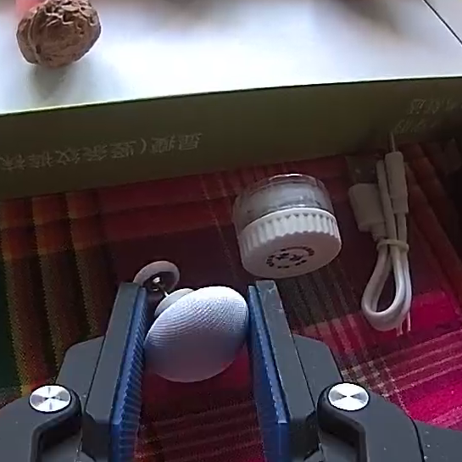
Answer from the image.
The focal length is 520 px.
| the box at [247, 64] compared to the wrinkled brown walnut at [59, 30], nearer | the wrinkled brown walnut |
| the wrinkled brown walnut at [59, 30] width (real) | 29 millimeters |
